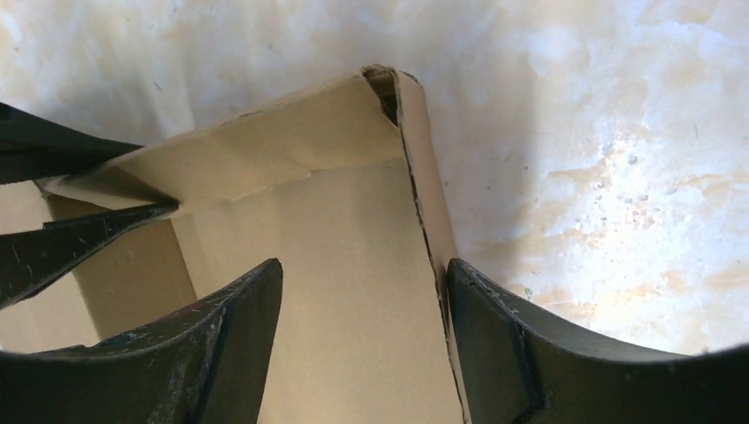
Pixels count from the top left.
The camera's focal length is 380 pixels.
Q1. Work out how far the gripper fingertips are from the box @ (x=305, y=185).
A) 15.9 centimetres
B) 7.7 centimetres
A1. B)

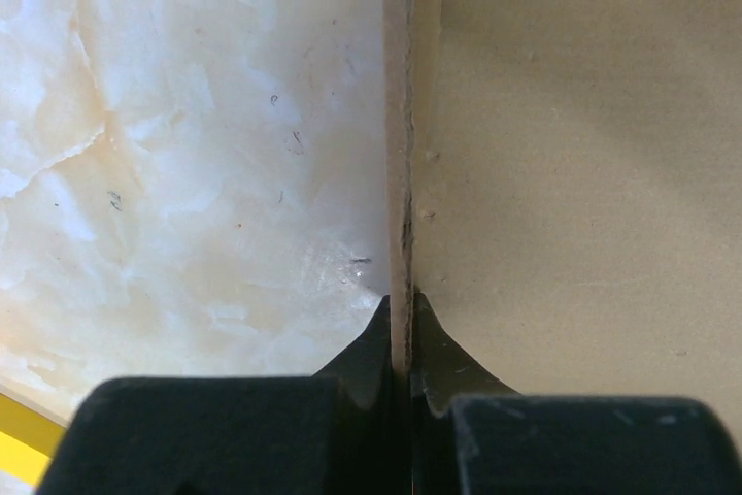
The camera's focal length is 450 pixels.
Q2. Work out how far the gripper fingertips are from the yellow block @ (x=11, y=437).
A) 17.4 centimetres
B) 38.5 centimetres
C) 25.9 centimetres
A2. A)

